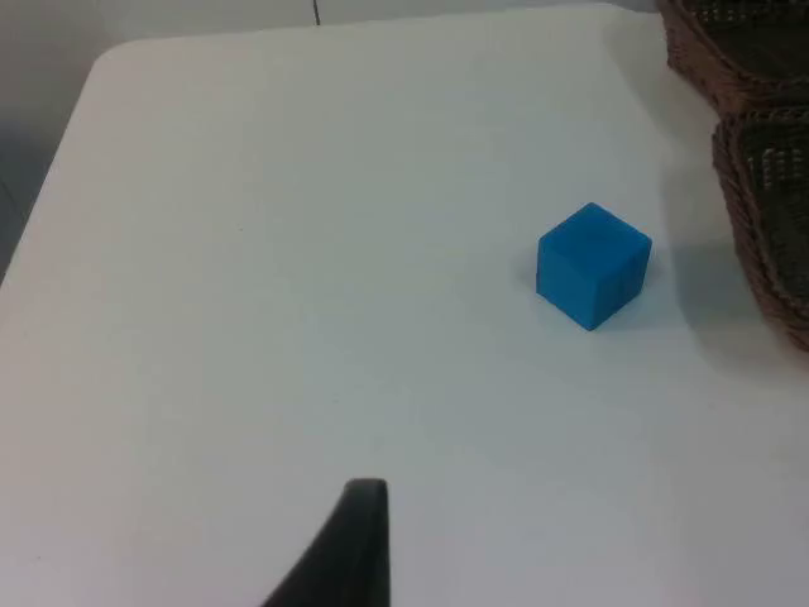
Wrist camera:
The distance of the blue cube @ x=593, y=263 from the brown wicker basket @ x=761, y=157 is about 161 mm.
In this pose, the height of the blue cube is 50 mm.
